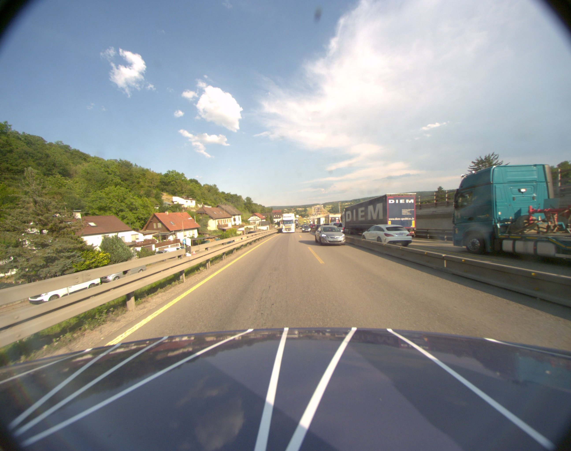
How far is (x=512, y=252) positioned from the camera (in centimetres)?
757

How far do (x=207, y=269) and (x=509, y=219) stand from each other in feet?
40.4

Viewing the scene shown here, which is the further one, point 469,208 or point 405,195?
point 405,195

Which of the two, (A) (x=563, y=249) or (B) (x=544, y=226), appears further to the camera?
(B) (x=544, y=226)

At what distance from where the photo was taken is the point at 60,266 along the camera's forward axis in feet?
68.6

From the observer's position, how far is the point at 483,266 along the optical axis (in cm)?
714

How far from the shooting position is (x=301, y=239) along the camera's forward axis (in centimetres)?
2220

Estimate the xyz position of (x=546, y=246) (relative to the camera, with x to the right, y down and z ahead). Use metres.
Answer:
(8.58, 0.62, 6.62)

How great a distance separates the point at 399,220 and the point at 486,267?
36.1 ft

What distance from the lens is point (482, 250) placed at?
338 inches

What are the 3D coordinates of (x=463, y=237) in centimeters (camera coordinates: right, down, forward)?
(850, 44, 964)

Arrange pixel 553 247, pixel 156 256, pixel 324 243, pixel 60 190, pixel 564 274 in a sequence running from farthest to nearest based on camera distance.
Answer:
1. pixel 60 190
2. pixel 156 256
3. pixel 324 243
4. pixel 553 247
5. pixel 564 274

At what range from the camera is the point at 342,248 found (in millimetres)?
12991

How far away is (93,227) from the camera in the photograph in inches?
1307

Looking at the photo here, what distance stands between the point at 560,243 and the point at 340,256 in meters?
7.04

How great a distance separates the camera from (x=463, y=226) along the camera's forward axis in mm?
9684

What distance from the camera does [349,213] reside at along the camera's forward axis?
28.7 m

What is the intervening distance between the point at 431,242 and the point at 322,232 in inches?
328

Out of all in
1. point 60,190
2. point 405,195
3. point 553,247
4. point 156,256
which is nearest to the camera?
point 553,247

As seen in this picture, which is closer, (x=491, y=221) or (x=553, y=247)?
(x=553, y=247)

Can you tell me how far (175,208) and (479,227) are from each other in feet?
243

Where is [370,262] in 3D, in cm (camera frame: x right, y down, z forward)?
(344, 143, 819)

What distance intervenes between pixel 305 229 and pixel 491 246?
33.8m
